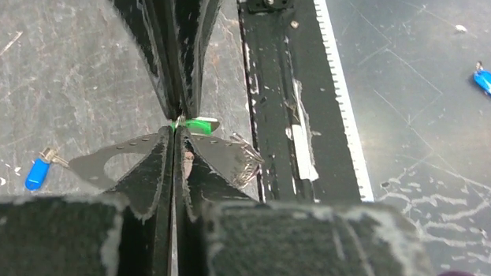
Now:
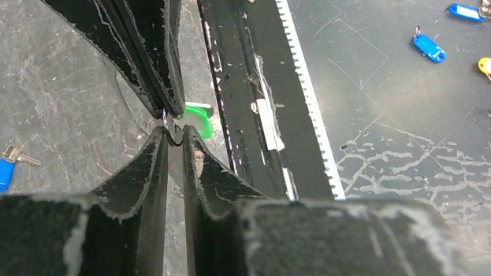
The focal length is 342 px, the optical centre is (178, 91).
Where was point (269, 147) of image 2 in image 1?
[302, 176]
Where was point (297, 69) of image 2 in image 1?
[338, 97]
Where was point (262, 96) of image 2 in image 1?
[298, 122]
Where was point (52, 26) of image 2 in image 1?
[99, 39]
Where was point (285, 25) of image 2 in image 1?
[328, 52]
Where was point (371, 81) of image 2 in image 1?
[421, 117]
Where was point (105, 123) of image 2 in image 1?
[137, 134]
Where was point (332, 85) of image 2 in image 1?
[376, 117]
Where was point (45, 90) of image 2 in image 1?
[85, 98]
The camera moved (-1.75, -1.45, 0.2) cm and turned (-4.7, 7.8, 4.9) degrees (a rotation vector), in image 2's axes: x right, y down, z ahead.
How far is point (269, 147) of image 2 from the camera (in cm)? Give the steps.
In image 1: (302, 176)
Lens distortion: small
Without the rotation = (302, 176) rotated by (4.7, -7.8, -4.9) degrees = (255, 136)
Shift in x = 255 − 269 = -14 px
Pixels from centre = 255 − 178 = 77 px
Depth = (focal length × move right − pixels from centre × move ahead) / shift = (342 × (-1.75) − 77 × 0.2) / (-14) = (-598.5 − 15.4) / (-14) = -613.9 / (-14) = 43.9 cm
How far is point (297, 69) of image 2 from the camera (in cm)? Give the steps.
In image 1: (338, 97)
Lens distortion: small
Without the rotation = (338, 97) rotated by (4.7, -7.8, -4.9) degrees = (284, 58)
Shift in x = 284 − 297 = -13 px
Pixels from centre = 284 − 178 = 106 px
Depth = (focal length × move right − pixels from centre × move ahead) / shift = (342 × (-1.75) − 106 × 0.2) / (-13) = (-598.5 − 21.2) / (-13) = -619.7 / (-13) = 47.7 cm
